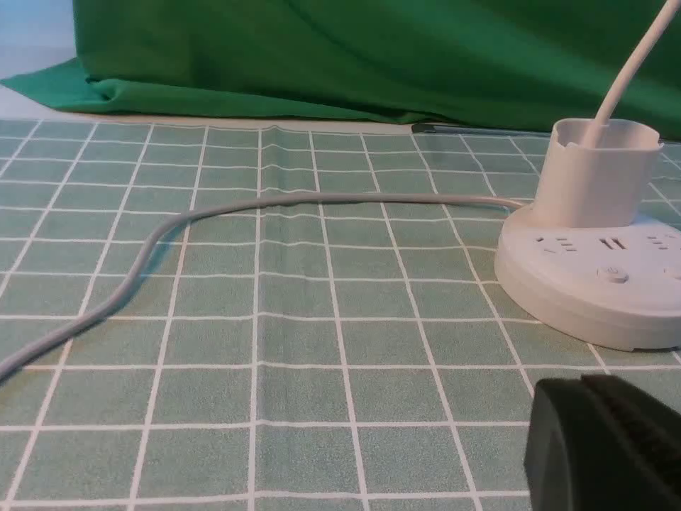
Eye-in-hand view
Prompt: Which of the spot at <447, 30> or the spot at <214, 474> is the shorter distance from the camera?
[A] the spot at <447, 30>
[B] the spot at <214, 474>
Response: B

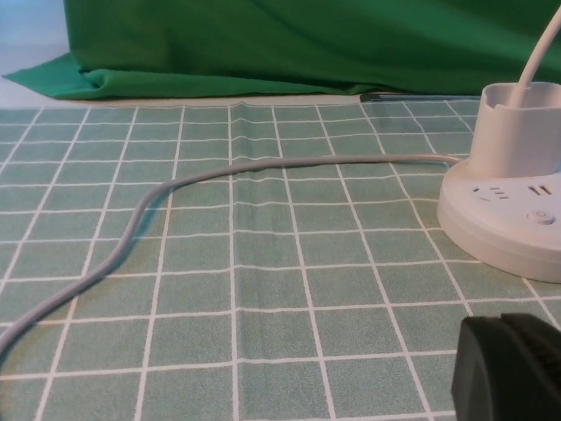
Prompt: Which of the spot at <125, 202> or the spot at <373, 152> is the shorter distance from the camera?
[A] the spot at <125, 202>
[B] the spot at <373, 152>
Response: A

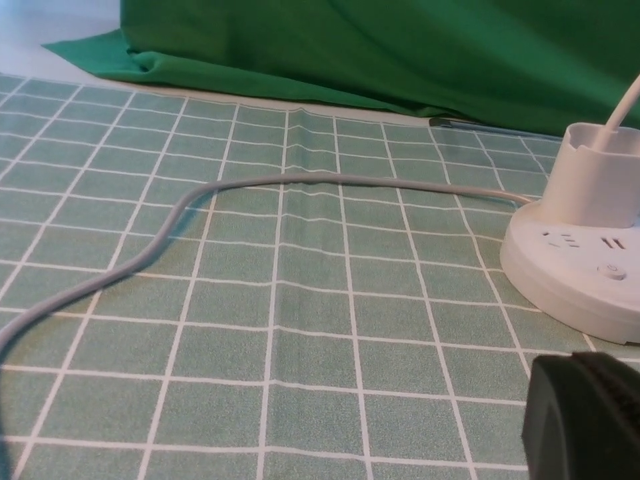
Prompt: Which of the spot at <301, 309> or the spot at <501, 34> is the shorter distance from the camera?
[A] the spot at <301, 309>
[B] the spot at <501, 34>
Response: A

